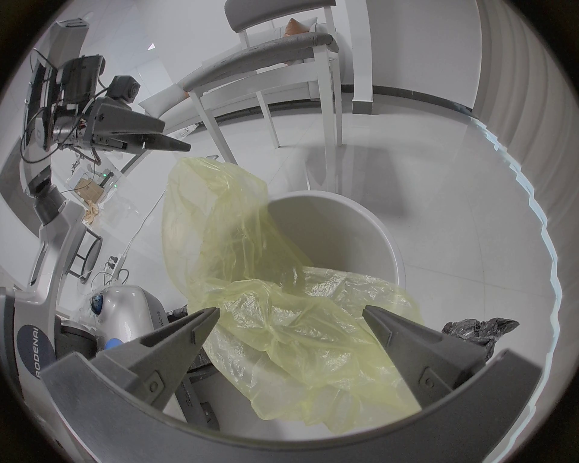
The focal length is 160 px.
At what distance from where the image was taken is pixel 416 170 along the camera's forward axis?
0.504 meters

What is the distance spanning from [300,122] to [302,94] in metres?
0.215

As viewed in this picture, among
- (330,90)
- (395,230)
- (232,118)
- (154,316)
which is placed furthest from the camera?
(232,118)

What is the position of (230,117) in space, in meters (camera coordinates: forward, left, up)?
(1.464, 0.664, 1.293)

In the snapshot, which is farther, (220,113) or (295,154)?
(220,113)

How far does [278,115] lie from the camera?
3.688ft

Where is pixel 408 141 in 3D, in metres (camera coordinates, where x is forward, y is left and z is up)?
(0.617, -0.611, 0.465)

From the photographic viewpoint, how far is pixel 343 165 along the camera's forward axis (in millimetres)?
599

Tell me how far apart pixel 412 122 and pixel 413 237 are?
93.6 centimetres

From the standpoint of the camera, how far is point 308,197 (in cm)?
21.5

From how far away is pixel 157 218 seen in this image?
726 mm

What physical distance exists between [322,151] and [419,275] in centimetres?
63.6

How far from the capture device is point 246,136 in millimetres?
1000

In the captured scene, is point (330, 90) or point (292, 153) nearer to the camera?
point (330, 90)

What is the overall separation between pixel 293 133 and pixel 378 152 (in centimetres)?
51.7

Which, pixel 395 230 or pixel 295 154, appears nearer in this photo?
pixel 395 230

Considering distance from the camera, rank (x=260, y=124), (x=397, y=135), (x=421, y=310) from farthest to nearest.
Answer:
(x=260, y=124) > (x=397, y=135) > (x=421, y=310)

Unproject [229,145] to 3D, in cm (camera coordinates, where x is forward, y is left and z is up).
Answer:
(98.3, 43.0, 61.3)

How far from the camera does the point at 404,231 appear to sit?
0.391m

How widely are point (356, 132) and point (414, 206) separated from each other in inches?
21.75

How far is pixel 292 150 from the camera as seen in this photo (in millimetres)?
740

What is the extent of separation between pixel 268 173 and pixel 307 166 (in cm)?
17.4

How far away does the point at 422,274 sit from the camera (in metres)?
0.317
